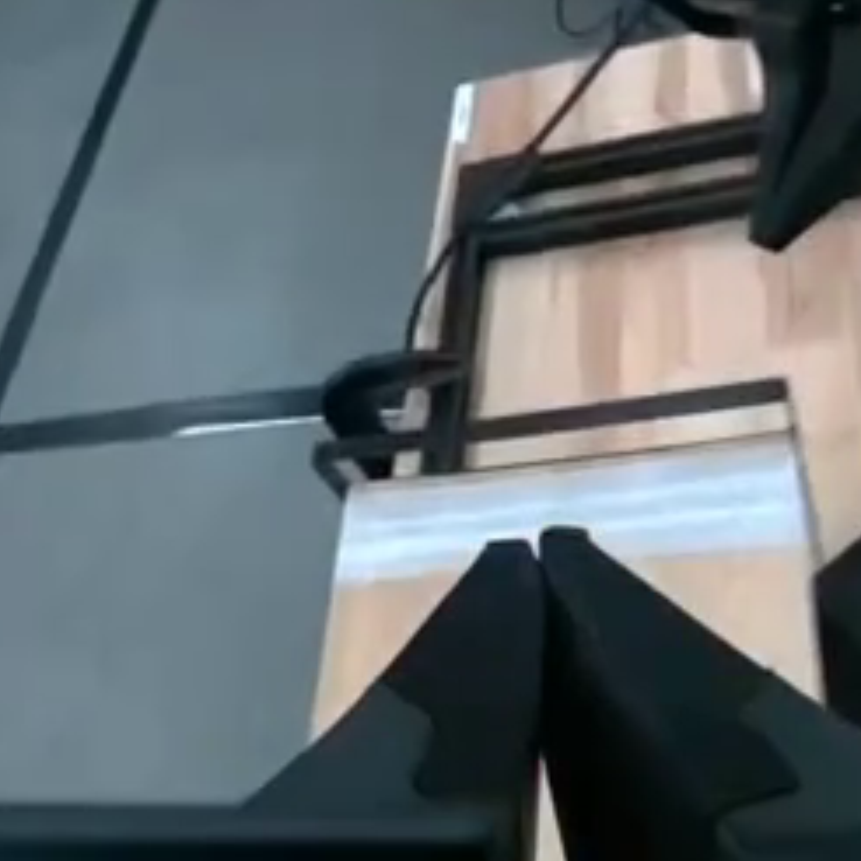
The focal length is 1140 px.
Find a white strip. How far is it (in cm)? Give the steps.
Pixel: (698, 502)
Endpoints: (340, 543), (799, 490)
Size in the image = √((799 - 340)² + (543 - 490)²) = 462 px
Real size ≈ 19.8 cm
Distance = focal length · real size / size in the image = 1140 · 19.8 / 462 = 48.9 cm
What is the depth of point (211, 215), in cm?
241.1
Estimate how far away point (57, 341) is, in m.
2.35
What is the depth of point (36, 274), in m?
2.51
